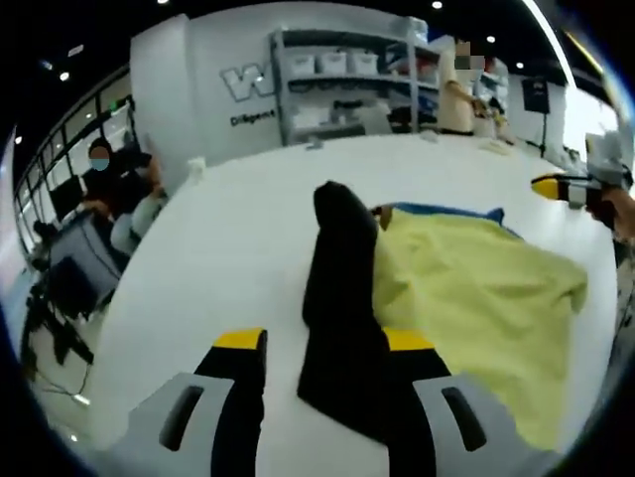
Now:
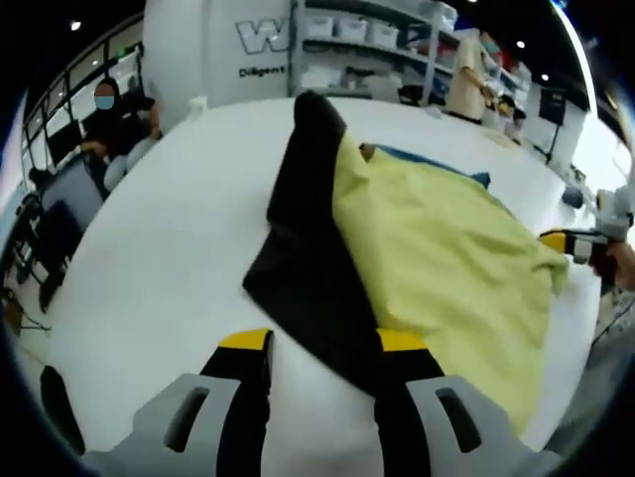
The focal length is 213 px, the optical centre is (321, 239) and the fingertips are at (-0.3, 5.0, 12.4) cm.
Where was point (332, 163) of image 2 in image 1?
[370, 261]
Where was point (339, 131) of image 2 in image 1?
[370, 226]
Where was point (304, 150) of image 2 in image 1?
[333, 248]
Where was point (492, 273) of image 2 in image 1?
[520, 323]
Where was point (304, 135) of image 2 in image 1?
[331, 232]
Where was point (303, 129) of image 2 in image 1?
[329, 226]
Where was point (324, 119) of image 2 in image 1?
[352, 213]
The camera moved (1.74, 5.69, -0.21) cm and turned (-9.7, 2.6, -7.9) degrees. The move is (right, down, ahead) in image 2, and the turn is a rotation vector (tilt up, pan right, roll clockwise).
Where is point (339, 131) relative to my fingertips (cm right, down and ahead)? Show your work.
In image 1: (370, 226)
Lens distortion: too large to triangulate
Estimated depth ≈ 14.7 cm
Right of the camera ≈ 1.4 cm
Down from the camera ≈ -8.2 cm
From the fingertips = (right, down, depth) - fingertips = (1.4, -8.2, 14.7) - (-0.3, 5.0, 12.4) = (1.7, -13.2, 2.3) cm
Would the fingertips close on that exact spot? no
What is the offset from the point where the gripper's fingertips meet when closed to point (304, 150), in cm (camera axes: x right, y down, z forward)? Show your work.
In image 1: (333, 248)
Lens distortion: too large to triangulate
Estimated depth ≈ 15.4 cm
Right of the camera ≈ -1.4 cm
Down from the camera ≈ -6.9 cm
From the fingertips = (right, down, depth) - fingertips = (-1.4, -6.9, 15.4) - (-0.3, 5.0, 12.4) = (-1.1, -11.9, 3.0) cm
Would the fingertips close on that exact spot? no
